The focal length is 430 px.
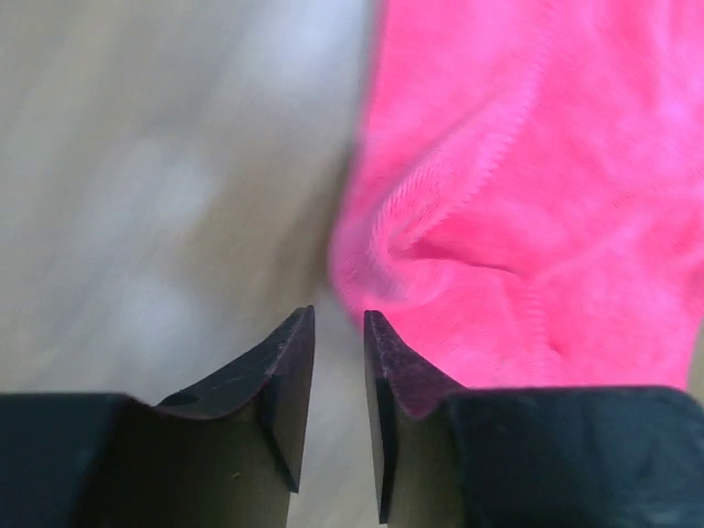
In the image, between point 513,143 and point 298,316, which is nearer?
point 298,316

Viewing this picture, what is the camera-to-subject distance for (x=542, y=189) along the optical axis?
0.208m

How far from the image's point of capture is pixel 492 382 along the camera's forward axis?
0.215m

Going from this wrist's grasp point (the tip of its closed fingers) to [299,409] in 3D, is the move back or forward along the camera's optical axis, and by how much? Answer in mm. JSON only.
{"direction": "back", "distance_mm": 27}

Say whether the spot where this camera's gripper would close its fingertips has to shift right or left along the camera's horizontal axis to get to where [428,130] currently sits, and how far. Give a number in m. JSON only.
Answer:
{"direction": "right", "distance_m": 0.038}

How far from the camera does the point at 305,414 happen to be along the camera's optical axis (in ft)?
0.443

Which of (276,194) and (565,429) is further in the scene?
(276,194)

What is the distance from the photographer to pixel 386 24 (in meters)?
0.179

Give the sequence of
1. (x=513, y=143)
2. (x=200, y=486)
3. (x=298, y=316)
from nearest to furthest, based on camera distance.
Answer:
(x=200, y=486)
(x=298, y=316)
(x=513, y=143)

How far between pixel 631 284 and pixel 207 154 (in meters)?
0.227

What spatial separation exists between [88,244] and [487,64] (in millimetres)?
188

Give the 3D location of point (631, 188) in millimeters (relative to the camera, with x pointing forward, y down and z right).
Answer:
(222, -42, 144)

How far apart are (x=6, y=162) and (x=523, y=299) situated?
232 mm

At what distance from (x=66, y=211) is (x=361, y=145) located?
122 millimetres

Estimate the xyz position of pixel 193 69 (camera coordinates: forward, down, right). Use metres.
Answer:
(0.168, -0.079, -0.064)

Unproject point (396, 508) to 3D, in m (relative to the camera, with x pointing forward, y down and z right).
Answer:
(0.076, 0.042, 0.007)

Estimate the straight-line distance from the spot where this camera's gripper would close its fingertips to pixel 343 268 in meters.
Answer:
0.032

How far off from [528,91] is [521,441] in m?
0.204

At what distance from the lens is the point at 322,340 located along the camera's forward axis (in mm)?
201

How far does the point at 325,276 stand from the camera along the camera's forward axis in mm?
196

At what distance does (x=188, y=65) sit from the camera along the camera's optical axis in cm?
16.7

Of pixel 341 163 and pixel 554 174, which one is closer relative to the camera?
pixel 341 163

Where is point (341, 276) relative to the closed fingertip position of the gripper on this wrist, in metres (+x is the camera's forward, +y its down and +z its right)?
(0.028, -0.014, 0.000)

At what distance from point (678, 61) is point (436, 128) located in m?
0.132

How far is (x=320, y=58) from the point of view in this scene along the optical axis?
0.580 ft

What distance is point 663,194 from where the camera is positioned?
22.6 cm

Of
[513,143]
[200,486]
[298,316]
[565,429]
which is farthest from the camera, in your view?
[513,143]
